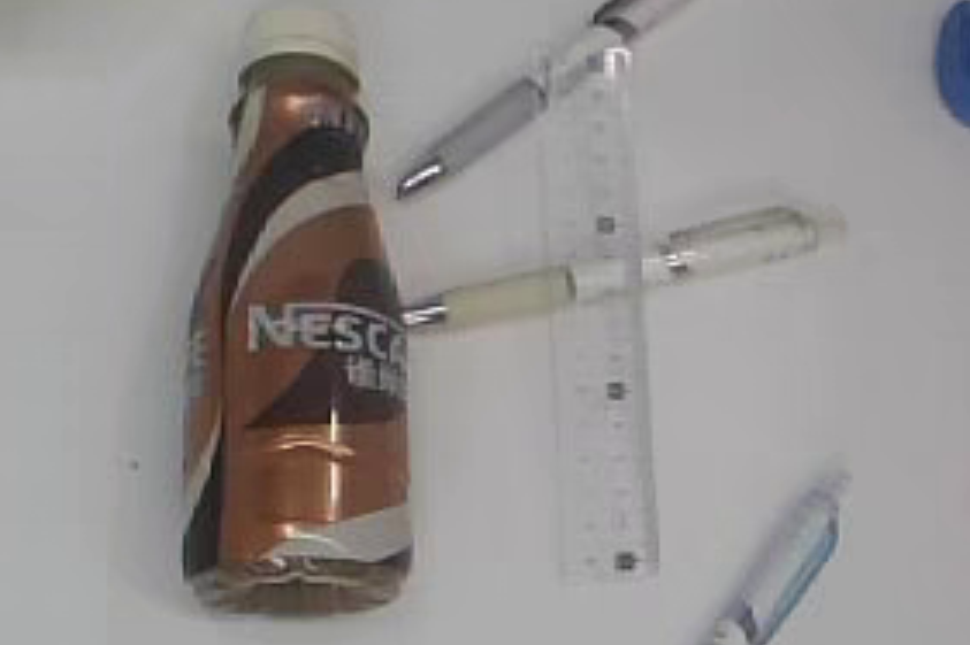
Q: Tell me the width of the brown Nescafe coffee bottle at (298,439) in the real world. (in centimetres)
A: Maybe 5.1 centimetres.
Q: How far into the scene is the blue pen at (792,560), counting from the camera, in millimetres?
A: Estimated at 487 millimetres.
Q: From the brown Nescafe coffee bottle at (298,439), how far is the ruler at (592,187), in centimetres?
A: ~14.1 centimetres
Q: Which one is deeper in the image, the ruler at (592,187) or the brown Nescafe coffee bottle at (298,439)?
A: That would be the ruler.
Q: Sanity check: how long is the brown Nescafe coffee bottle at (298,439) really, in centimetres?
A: It's 16.3 centimetres long.
